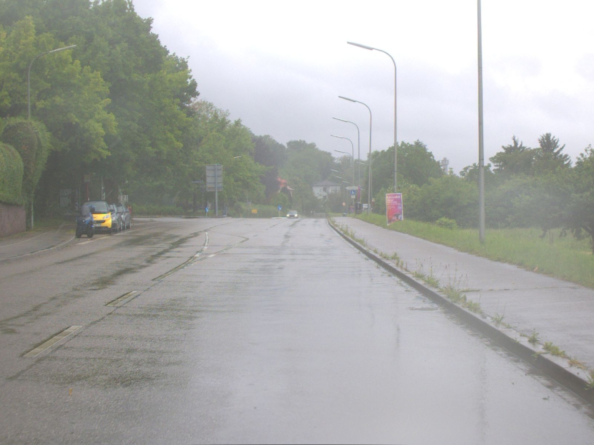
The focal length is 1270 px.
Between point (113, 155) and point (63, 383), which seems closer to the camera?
point (63, 383)

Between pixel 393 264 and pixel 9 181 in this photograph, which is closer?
pixel 393 264

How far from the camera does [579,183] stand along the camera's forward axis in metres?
73.0

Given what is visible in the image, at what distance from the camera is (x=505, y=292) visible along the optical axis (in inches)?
739

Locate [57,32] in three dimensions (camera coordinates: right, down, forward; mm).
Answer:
(-13039, -10267, 69069)

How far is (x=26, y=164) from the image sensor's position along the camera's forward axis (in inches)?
1993

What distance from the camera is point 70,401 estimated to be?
31.2 feet

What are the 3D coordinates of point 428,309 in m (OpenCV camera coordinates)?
(1.87, 1.23, 18.08)

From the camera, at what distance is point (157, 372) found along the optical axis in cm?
1117

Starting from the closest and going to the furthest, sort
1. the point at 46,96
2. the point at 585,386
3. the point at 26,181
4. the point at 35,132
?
the point at 585,386
the point at 26,181
the point at 35,132
the point at 46,96

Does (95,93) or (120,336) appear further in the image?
(95,93)

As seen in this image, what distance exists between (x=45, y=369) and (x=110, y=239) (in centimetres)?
4662

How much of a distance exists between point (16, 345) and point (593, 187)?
6192 centimetres

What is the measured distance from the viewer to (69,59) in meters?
63.6

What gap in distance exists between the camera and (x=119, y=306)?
17.8 metres

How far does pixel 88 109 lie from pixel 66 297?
46.6 m

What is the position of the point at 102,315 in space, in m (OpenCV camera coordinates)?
(-2.54, 1.20, 16.57)

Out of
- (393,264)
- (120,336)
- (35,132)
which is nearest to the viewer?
(120,336)

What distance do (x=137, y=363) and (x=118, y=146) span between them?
197 feet

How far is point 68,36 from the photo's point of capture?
72.9m

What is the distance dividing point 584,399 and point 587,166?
216 feet

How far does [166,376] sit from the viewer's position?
35.6 feet

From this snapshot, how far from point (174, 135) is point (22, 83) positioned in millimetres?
16315
